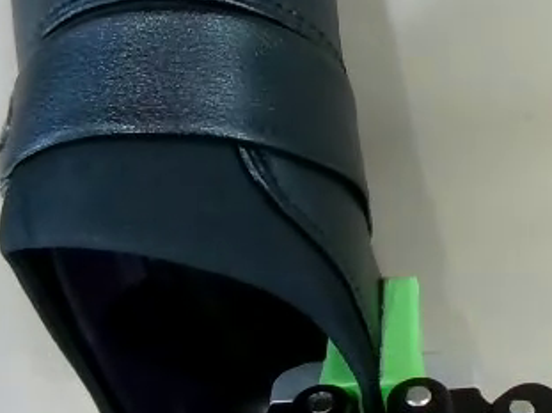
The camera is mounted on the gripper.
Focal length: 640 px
[request] Which is nearer in depth, the spot at pixel [513, 288] or the spot at pixel [240, 192]?
Options: the spot at pixel [513, 288] | the spot at pixel [240, 192]
[reply] the spot at pixel [240, 192]
[request] the spot at pixel [144, 23] further than 15 centimetres from cam
Options: Yes | No
[reply] No
[request] Please tell me the depth of the spot at pixel [402, 185] as seen from the camera.
Options: 19.3 centimetres | 35.9 centimetres
[reply] 19.3 centimetres
[request] the depth at the spot at pixel [41, 133]?
Options: 7.0 centimetres | 15.5 centimetres | 4.7 centimetres | 10.4 centimetres
[reply] 10.4 centimetres
[request] Estimate how far from the lens the spot at pixel [112, 41] is.
Options: 5.5 centimetres | 10.6 centimetres
[reply] 10.6 centimetres
[request] What's the distance to the spot at pixel [84, 231] from the camera position?
Options: 9.8 centimetres | 4.6 centimetres
[reply] 9.8 centimetres
[request] Find the distance between the spot at pixel [513, 288] and the spot at pixel [84, 231].
Options: 22.5 centimetres | 15.2 centimetres
[reply] 15.2 centimetres
